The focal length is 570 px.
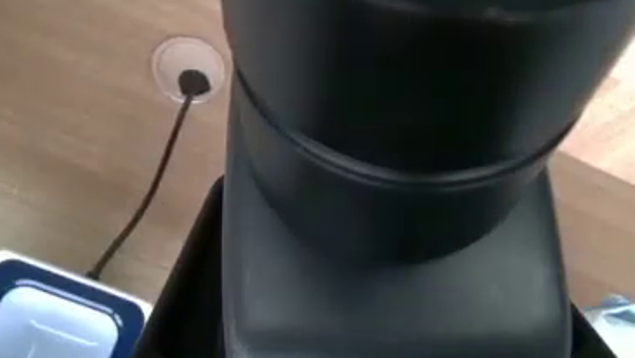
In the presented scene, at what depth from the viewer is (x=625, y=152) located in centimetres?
55.9

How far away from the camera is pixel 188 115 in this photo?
43.9 centimetres

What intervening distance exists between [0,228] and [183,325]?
331 mm

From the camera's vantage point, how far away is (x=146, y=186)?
405mm

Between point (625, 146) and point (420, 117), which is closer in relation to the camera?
point (420, 117)

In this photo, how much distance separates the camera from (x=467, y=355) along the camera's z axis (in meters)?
0.067

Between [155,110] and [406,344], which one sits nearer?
[406,344]

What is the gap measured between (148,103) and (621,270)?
1.515ft

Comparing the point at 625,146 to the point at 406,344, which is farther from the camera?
the point at 625,146

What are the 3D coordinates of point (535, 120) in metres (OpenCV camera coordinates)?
(0.019, -0.005, 0.050)

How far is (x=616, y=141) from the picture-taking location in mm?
547

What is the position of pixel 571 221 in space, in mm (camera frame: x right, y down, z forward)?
(243, 41, 546)

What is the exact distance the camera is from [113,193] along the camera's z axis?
0.395 metres

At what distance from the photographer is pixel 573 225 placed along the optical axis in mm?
545

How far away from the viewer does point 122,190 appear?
398 mm

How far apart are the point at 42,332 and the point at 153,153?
6.42 inches

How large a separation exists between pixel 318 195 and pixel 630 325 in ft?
1.286

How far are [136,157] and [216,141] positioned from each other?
6.3 cm

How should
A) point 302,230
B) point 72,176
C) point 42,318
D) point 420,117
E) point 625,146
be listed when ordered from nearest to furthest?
point 420,117 → point 302,230 → point 42,318 → point 72,176 → point 625,146

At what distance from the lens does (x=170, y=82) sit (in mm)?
444

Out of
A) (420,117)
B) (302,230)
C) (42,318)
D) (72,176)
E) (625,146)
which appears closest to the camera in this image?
(420,117)

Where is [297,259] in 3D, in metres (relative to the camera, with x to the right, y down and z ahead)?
(-0.002, 0.010, 0.070)
